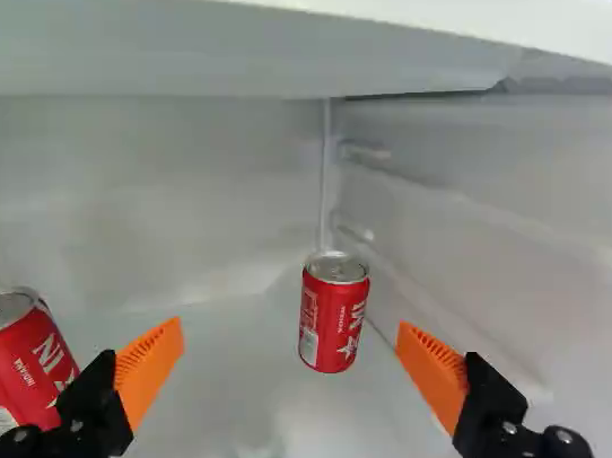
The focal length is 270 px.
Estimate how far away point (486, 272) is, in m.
0.176
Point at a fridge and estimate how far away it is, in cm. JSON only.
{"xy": [142, 152], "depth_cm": 27.9}
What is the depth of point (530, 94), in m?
0.136
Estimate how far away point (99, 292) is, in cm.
32.1
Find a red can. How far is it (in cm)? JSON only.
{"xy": [335, 282], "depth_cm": 20.9}
